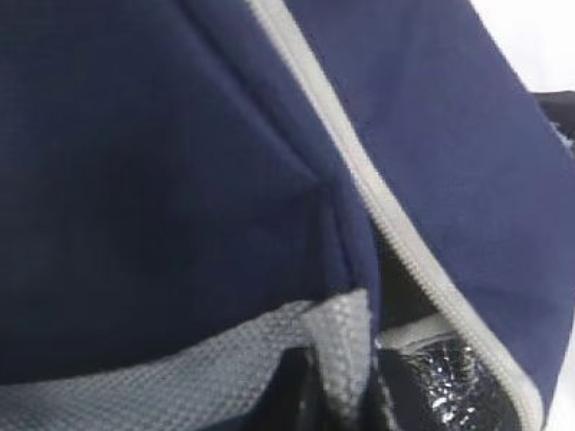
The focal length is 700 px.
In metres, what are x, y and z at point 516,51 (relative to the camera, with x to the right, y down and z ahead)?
(0.200, -0.144, 0.608)

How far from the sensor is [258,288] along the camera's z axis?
121mm

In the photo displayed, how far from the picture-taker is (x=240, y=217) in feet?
0.394

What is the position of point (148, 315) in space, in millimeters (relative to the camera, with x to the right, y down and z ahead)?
(-24, 18, 126)

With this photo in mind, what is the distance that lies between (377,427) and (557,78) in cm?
61.6

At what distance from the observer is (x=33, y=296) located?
0.422 ft

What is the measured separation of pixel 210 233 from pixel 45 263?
0.099 feet

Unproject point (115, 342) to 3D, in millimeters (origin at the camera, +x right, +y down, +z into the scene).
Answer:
(-30, 22, 127)

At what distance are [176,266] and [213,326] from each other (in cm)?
1.2

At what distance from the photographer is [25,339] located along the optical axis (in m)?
0.130

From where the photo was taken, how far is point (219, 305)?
0.123 metres

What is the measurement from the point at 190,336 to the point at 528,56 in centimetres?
56.9

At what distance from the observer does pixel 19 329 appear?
0.425 ft

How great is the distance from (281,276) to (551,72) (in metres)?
0.590

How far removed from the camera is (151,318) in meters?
0.126

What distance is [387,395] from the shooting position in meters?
0.098

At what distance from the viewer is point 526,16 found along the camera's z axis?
64.2 cm
